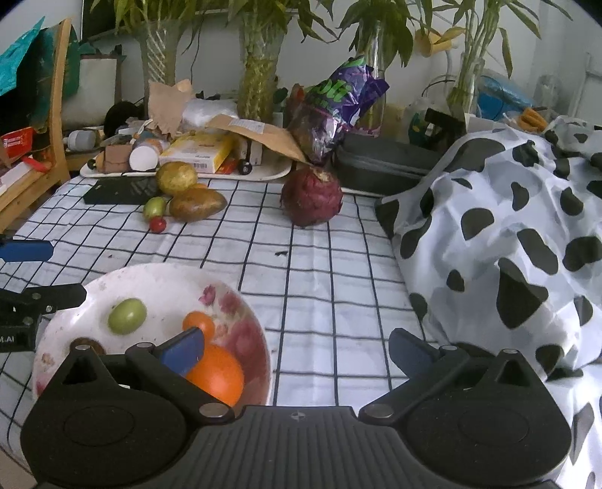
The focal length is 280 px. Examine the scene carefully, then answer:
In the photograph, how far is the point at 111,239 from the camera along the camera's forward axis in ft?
1.01

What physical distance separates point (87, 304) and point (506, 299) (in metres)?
0.39

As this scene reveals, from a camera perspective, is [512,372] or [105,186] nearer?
[512,372]

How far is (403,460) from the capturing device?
0.04 m

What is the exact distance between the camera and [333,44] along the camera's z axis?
0.77m

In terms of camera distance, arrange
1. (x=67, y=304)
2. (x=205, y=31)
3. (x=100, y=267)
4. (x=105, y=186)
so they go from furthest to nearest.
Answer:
1. (x=205, y=31)
2. (x=105, y=186)
3. (x=100, y=267)
4. (x=67, y=304)

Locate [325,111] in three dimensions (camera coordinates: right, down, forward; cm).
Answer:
(4.5, -25.1, 42.1)

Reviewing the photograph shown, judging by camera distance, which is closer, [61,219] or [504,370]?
[504,370]

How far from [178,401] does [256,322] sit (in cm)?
15.4

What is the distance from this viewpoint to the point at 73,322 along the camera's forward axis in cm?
19.0

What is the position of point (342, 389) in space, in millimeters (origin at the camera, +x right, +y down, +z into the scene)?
(35, 101, 205)

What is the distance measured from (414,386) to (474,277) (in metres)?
0.24

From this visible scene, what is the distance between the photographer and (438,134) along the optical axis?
1.567 feet

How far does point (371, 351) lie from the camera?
23.5cm

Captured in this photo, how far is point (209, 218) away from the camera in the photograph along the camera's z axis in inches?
14.11

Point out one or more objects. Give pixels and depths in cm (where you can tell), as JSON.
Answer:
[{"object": "green fruit", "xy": [127, 316], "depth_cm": 20.1}, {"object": "small orange fruit", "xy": [199, 324]}, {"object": "cow-print cloth", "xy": [508, 233], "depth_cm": 26.8}, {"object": "wooden chair", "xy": [57, 124]}, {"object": "white flowered plate", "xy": [151, 271], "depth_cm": 23.8}, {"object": "grey case", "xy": [384, 165], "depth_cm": 38.3}]

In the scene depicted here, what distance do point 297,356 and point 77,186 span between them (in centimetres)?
49.6

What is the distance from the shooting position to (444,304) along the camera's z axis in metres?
0.27
